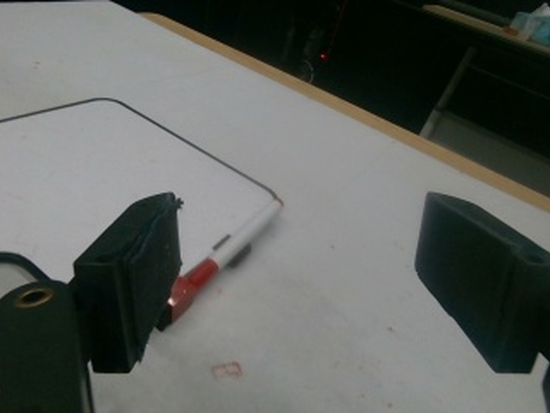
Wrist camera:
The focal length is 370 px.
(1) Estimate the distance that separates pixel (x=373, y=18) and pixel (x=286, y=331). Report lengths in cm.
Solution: 184.3 centimeters
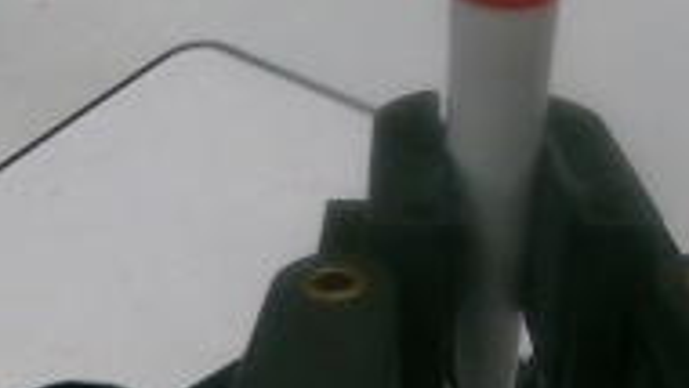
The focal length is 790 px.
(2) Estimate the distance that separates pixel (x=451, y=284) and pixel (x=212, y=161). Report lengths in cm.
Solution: 22.6 centimeters
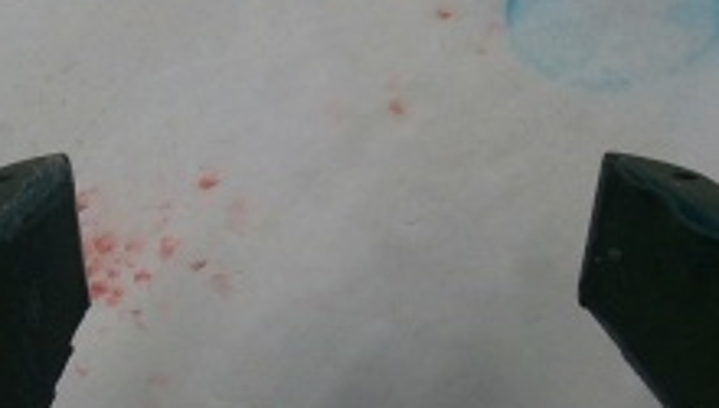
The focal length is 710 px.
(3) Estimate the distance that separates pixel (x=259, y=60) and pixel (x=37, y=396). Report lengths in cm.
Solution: 11.0 centimeters
